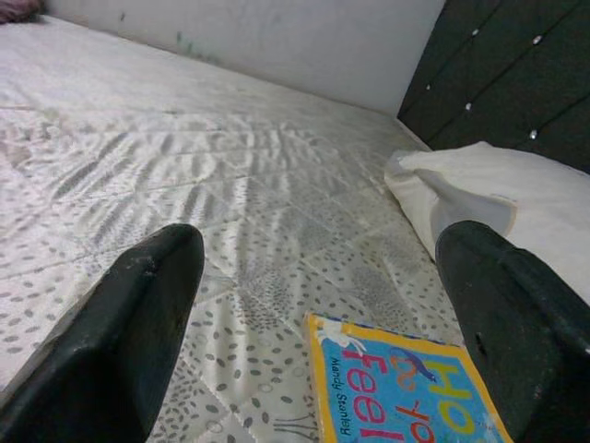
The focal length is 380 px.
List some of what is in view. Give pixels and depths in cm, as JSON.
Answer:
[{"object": "book", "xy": [407, 391], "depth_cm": 33.4}]

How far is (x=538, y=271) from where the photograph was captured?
7.1cm

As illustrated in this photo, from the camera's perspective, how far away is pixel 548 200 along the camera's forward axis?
0.46 m

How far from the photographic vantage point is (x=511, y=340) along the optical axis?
0.07 m

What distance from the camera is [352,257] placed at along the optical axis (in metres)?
0.51

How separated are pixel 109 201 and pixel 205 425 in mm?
300

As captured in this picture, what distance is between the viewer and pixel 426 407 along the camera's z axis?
1.066 feet

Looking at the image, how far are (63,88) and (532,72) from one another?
994mm

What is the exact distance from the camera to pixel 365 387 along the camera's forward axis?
1.058 feet

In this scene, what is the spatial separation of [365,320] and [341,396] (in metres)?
0.12

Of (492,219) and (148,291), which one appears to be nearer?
(148,291)

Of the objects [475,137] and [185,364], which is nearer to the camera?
[185,364]

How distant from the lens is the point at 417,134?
1277 mm

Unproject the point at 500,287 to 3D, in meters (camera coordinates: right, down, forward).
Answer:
(0.040, 0.013, 0.073)

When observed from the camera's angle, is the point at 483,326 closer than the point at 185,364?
Yes

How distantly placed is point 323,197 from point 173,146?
270 mm

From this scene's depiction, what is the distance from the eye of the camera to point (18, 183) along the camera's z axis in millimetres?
432

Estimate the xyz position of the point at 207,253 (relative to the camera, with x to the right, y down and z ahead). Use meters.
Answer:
(-0.101, 0.036, 0.421)
